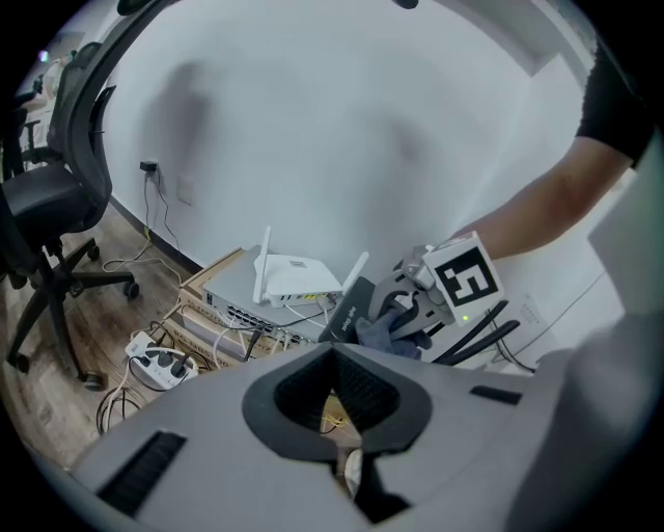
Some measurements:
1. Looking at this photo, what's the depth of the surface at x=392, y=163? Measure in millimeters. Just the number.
327
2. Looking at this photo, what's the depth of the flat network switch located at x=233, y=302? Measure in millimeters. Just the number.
232
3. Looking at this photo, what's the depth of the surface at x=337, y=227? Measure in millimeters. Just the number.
423
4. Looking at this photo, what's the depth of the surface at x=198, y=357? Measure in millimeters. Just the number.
282
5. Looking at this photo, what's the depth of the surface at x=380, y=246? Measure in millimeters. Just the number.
431
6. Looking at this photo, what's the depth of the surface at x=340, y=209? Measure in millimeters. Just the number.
398
